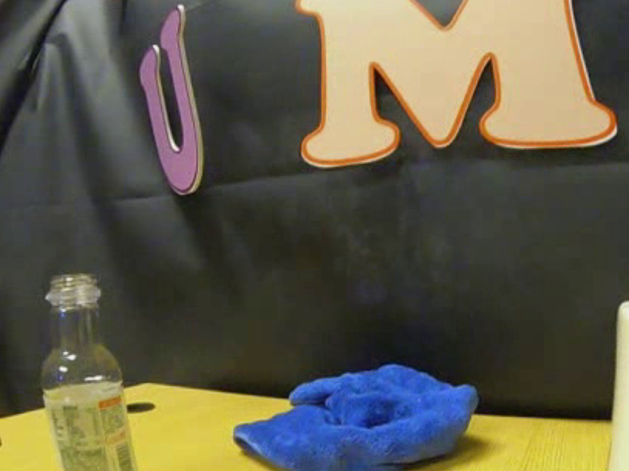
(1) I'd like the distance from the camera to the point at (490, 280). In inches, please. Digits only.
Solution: 22.3
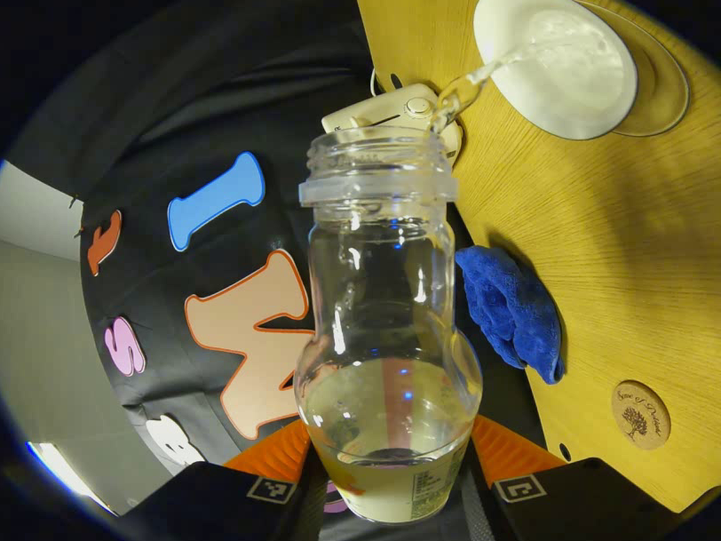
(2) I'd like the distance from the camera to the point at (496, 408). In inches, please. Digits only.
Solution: 17.6
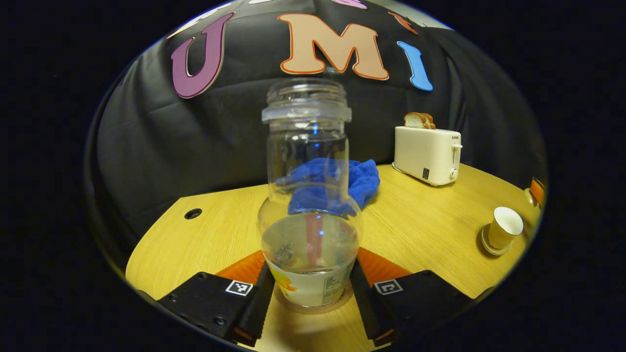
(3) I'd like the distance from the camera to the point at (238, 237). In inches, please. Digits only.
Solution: 9.0
